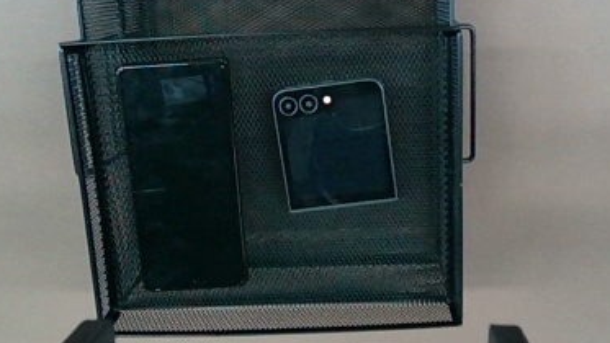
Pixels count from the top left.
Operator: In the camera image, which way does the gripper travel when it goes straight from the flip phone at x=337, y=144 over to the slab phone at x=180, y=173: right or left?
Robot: left
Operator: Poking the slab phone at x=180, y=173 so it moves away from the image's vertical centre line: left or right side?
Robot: right
